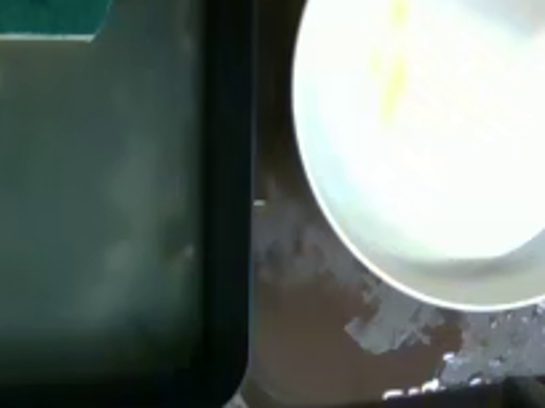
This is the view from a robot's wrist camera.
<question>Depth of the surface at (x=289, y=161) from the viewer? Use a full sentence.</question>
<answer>The estimated depth of the surface at (x=289, y=161) from the camera is 0.347 metres.</answer>
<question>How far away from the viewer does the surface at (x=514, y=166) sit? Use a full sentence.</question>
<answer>The distance from the camera to the surface at (x=514, y=166) comes out to 0.385 metres.</answer>
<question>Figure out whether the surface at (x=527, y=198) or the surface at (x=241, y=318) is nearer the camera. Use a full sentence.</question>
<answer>Comparing how far the surface at (x=241, y=318) and the surface at (x=527, y=198) are from the camera, the nearer is the surface at (x=241, y=318).</answer>
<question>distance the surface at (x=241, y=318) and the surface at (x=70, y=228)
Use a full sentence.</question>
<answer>The surface at (x=241, y=318) and the surface at (x=70, y=228) sit about 0.072 metres from each other.</answer>
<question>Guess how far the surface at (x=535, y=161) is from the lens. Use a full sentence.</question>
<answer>Seen from the camera, the surface at (x=535, y=161) lies at a depth of 0.388 metres.</answer>
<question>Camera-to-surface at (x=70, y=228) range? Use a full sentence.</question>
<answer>In this image, the depth of the surface at (x=70, y=228) is roughly 0.318 metres.</answer>
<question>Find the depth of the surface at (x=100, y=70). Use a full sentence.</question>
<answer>Relative to the camera, the surface at (x=100, y=70) sits at a depth of 0.311 metres.</answer>
